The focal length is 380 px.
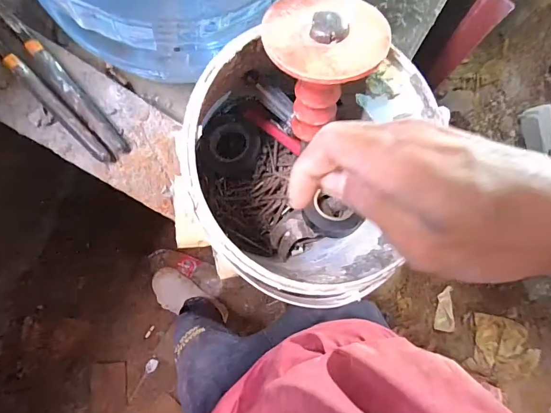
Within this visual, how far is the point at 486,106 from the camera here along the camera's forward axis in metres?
1.478

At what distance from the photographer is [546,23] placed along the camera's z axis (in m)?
1.528

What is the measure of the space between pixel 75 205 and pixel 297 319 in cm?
93.2

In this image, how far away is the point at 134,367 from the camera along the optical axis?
132.0cm

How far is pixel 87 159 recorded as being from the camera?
0.384m

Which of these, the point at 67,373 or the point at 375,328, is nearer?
the point at 375,328

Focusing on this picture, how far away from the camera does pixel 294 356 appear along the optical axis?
20.63 inches

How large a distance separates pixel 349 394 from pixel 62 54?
1.454 ft

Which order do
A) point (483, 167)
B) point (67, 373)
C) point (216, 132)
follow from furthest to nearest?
point (67, 373)
point (216, 132)
point (483, 167)

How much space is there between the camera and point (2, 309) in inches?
45.90

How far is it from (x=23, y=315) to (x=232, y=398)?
3.210 ft

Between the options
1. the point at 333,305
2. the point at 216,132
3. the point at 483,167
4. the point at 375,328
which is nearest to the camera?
the point at 483,167

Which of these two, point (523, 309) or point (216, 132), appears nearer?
point (216, 132)

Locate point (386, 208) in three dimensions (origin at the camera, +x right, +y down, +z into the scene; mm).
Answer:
(55, 1, 186)

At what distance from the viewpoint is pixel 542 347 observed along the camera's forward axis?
1592mm

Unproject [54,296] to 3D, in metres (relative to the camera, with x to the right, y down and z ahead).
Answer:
(-0.721, 0.292, 1.241)

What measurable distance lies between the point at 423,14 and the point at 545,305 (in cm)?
162.3

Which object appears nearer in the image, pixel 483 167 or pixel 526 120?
pixel 483 167

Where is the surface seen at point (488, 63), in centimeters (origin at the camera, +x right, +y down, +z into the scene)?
(83.2, -56.0, 146.0)

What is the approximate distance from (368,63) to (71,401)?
1.445 m

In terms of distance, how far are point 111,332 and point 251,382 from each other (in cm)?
95.1

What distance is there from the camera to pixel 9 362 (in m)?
1.178

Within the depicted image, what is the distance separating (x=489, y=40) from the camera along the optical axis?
1.427 meters
